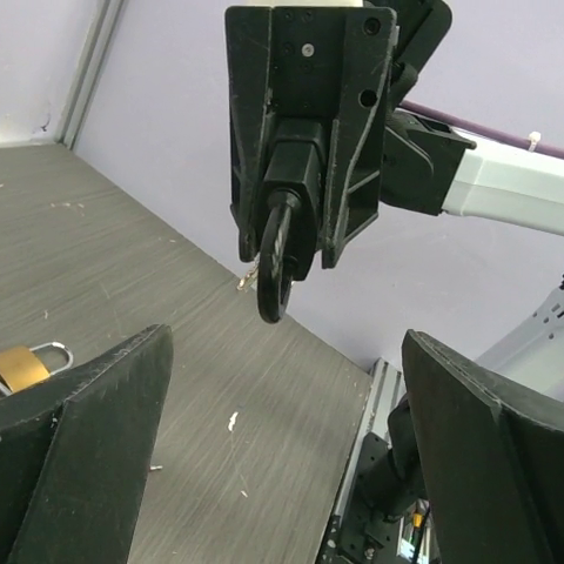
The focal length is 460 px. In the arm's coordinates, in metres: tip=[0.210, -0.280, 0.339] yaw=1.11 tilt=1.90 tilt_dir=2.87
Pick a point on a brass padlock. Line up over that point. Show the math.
Brass padlock: at (17, 364)
Going straight down, the gripper lands: below the image
Offset right in the image ≈ -0.136 m
Offset up in the image ≈ 0.223 m
Image right, in the arm's axes = (cos(yaw), sin(yaw)) = (cos(1.11), sin(1.11)) = (0.445, 0.896)
Image up, in the arm's axes = (-sin(yaw), cos(yaw)) = (-0.896, 0.445)
Move = offset right · image right + offset up · image up = -0.136 · (0.445, 0.896) + 0.223 · (-0.896, 0.445) = (-0.260, -0.023) m
Goal = tip + move = (0.210, -0.280) + (-0.260, -0.023) = (-0.050, -0.303) m
Distance to move = √((-0.260)² + (-0.023)²) = 0.261 m
Lined up before the move (within 0.02 m)? 0.261 ≥ 0.02, so no
